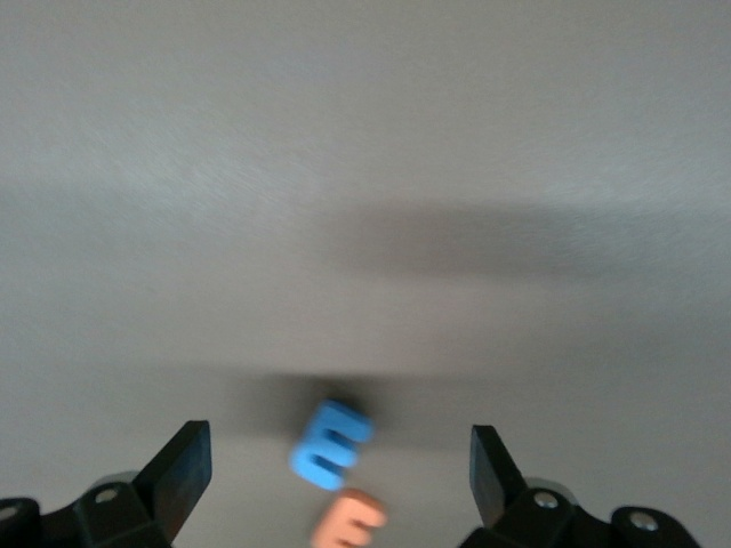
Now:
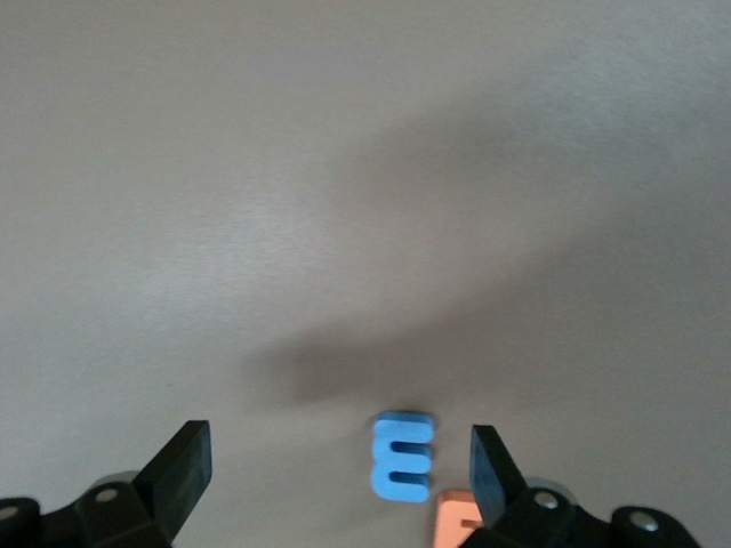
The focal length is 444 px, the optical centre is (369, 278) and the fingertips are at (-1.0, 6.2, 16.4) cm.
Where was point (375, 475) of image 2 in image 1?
[299, 451]
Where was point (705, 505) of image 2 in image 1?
out of view
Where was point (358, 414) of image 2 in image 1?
[307, 393]
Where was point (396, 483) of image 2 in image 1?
[314, 465]
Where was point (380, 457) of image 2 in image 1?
[311, 437]
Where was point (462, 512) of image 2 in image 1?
[357, 511]
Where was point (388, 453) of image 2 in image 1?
[320, 437]
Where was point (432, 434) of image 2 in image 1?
[366, 436]
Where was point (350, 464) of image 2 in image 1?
[280, 431]
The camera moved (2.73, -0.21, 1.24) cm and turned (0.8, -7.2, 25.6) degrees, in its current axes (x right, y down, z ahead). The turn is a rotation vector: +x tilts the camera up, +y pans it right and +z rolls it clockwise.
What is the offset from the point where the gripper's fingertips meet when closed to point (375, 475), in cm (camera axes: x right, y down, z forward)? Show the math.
Same point in image 1: (299, 451)
Lens distortion: small
Without the rotation = (299, 451) rotated by (-0.8, 7.2, -25.6) degrees = (436, 459)
Disparity in x = 436 - 375 = 61 px
Pixels from centre = 436 - 369 = 67 px
Depth = (focal length · move right - pixels from centre · move ahead) / disparity = (444 · 2.73 - 67 · 1.24) / 61 = (1212.12 - 83.08) / 61 = 1129.04 / 61 = 18.5 cm
Right of the camera = (x - centre x) · depth / focal length = (375 - 369) · 18.5 / 444 = 0.2 cm
Down from the camera = (y - centre y) · depth / focal length = (475 - 278) · 18.5 / 444 = 8.2 cm
From the fingertips = (right, down, depth) - fingertips = (0.2, 8.2, 18.5) - (-1.0, 6.2, 16.4) = (1.2, 2.0, 2.1) cm
Would closing now pinch that exact spot? no
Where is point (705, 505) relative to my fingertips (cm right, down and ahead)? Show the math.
Same point in image 1: out of view, so can't triangulate
Estimated depth ≈ 18.4 cm
Right of the camera = (x - centre x) · depth / focal length = (705 - 369) · 18.4 / 444 = 13.9 cm
Down from the camera = (y - centre y) · depth / focal length = (505 - 278) · 18.4 / 444 = 9.4 cm
From the fingertips = (right, down, depth) - fingertips = (13.9, 9.4, 18.4) - (-1.0, 6.2, 16.4) = (14.9, 3.2, 2.0) cm
Would closing now pinch that exact spot? no
